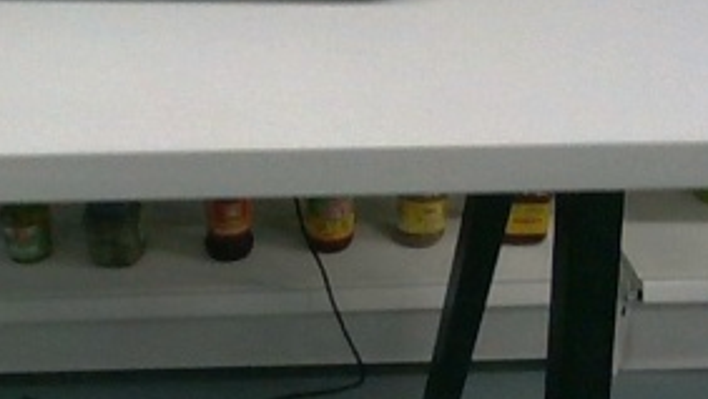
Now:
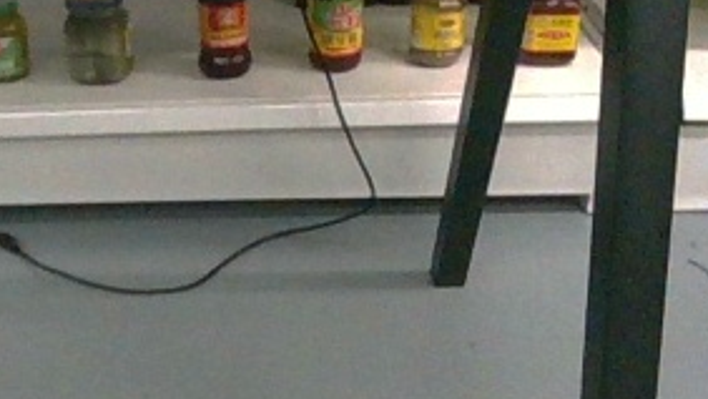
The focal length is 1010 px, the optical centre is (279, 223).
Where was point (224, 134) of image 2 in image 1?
[229, 315]
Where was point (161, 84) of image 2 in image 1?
[172, 266]
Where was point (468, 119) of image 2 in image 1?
[445, 337]
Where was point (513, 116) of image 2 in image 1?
[489, 299]
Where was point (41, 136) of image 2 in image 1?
[63, 318]
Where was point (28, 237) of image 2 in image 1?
out of view
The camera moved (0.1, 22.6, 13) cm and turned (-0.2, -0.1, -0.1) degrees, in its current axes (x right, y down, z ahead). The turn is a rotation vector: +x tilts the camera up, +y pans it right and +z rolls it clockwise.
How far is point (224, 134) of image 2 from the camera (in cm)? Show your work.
Same point in image 1: (229, 315)
Lens distortion: small
With the camera's turn undone = (229, 315) rotated by (0.2, 0.1, 0.1) degrees = (231, 311)
Parallax in y = 311 − 134 = 177 px
Pixels from centre = 311 − 223 = 88 px
Depth = (focal length × move down − pixels from centre × move ahead) / parallax = (1010 × 22.6 − 88 × 13) / 177 = (22826 − 1144) / 177 = 21682 / 177 = 122.5 cm
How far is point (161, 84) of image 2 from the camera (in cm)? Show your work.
Same point in image 1: (172, 266)
Lens distortion: small
With the camera's turn undone = (172, 266) rotated by (0.2, 0.1, 0.1) degrees = (174, 262)
Parallax in y = 262 − 84 = 178 px
Pixels from centre = 262 − 223 = 39 px
Depth = (focal length × move down − pixels from centre × move ahead) / parallax = (1010 × 22.6 − 39 × 13) / 178 = (22826 − 507) / 178 = 22319 / 178 = 125.4 cm
